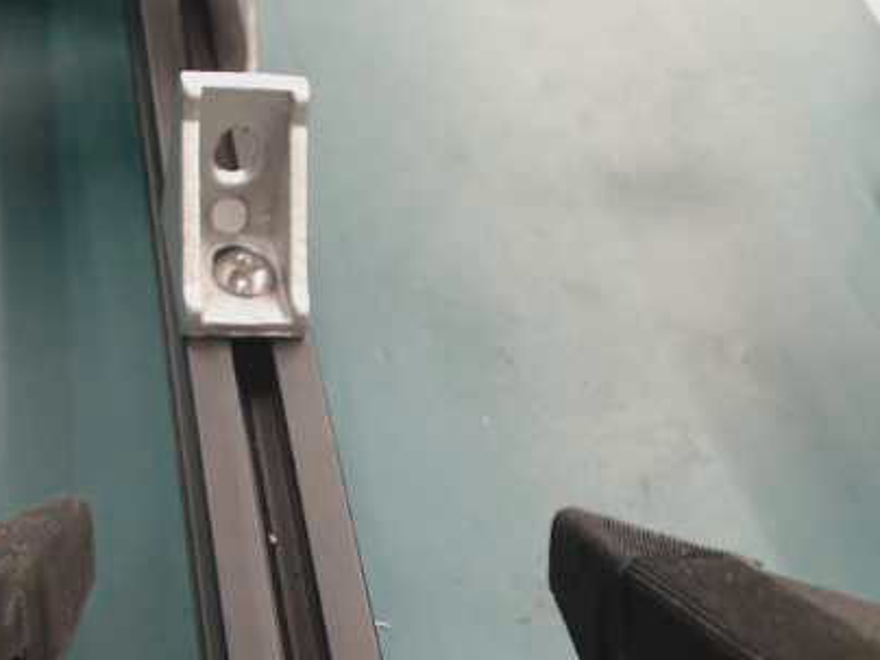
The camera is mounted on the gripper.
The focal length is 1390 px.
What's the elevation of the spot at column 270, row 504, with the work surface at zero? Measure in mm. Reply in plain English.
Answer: It's 33 millimeters up.
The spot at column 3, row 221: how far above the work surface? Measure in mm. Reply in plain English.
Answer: It's 0 millimeters up.
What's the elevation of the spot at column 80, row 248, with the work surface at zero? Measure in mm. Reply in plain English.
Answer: Its height is 0 millimeters.
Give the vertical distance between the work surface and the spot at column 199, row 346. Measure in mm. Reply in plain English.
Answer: Its height is 36 millimeters.
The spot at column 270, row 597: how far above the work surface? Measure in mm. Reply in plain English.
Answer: It's 35 millimeters up.
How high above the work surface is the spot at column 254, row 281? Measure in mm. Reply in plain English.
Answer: It's 40 millimeters up.
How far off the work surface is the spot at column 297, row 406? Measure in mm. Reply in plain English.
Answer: It's 36 millimeters up.
